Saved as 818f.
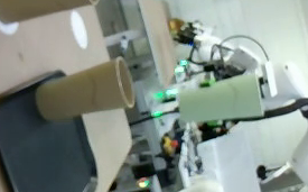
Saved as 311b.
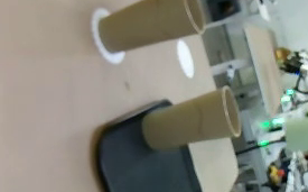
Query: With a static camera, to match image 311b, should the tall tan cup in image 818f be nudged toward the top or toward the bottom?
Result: toward the bottom
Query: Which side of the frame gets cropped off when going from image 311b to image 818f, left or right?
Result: left
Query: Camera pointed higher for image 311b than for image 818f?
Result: yes
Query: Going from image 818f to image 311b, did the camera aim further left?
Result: yes
